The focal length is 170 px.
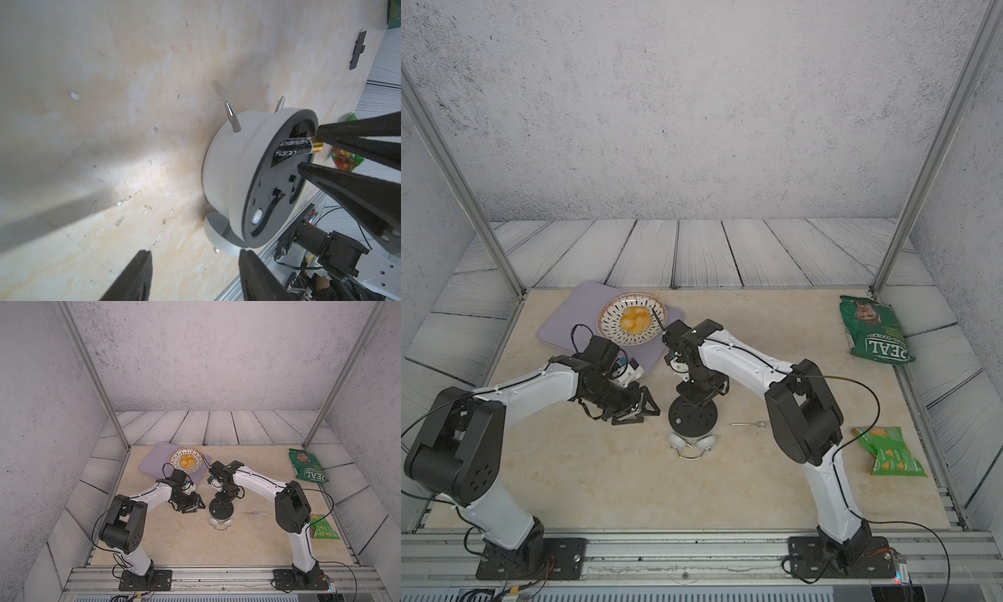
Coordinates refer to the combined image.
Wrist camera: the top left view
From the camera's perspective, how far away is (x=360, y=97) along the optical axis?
492 millimetres

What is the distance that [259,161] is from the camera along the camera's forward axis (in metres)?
0.105

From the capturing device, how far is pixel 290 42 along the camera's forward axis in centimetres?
18.2

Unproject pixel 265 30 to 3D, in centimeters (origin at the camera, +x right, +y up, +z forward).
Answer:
(5.4, 9.5, 15.1)

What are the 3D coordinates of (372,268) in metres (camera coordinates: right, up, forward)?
(0.332, -0.213, 0.337)

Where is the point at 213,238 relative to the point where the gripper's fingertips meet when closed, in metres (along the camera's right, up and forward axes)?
(0.016, -0.014, 0.046)

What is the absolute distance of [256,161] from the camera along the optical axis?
106 millimetres

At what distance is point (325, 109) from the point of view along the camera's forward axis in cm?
33.0

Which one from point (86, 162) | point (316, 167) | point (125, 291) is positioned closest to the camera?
point (125, 291)

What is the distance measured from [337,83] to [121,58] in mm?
384

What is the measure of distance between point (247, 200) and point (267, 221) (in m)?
0.045

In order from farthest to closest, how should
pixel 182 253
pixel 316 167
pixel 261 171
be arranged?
pixel 182 253 → pixel 316 167 → pixel 261 171

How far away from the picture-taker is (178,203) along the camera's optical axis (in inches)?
5.62

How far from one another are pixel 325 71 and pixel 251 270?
0.305m

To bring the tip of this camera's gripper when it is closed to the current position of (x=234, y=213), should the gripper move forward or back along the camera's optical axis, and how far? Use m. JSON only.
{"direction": "forward", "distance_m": 0.022}

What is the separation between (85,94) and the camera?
3.01 inches

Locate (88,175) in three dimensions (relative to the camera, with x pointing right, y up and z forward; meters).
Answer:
(-0.061, -0.013, 0.088)

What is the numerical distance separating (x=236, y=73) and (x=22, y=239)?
167 millimetres

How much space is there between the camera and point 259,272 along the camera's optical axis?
68 millimetres

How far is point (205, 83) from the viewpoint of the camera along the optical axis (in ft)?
0.406

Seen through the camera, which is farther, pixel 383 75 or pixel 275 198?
pixel 383 75

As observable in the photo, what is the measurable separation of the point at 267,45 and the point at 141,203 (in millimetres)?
166

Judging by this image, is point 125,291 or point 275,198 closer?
point 125,291

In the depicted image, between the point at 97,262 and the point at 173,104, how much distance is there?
0.368 ft

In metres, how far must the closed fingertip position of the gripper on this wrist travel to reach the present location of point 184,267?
0.109

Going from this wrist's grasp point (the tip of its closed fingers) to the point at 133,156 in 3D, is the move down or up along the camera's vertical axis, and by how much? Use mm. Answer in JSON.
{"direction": "up", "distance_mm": 51}

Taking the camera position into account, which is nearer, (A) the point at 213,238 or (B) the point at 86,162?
(B) the point at 86,162
